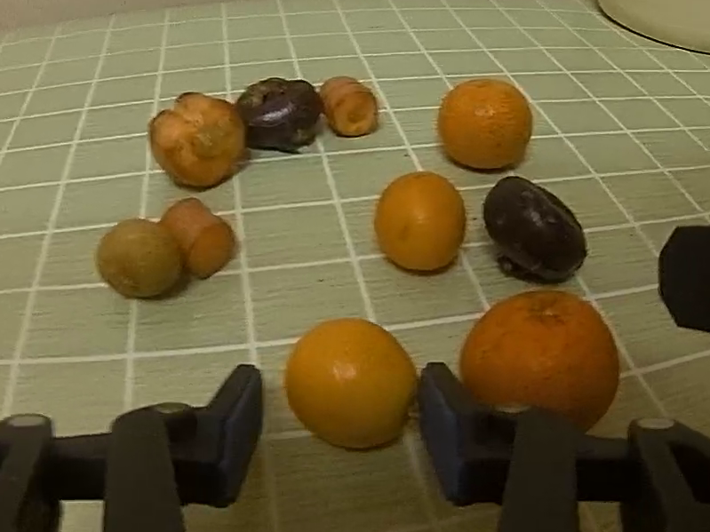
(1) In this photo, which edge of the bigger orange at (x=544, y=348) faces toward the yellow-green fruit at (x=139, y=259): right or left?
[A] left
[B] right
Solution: [A] left
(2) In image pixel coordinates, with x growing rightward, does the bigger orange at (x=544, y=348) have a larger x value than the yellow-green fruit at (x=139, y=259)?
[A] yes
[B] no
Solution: [A] yes
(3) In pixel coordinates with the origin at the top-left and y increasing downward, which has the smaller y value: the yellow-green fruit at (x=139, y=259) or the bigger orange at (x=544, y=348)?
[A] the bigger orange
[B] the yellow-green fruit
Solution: [B] the yellow-green fruit
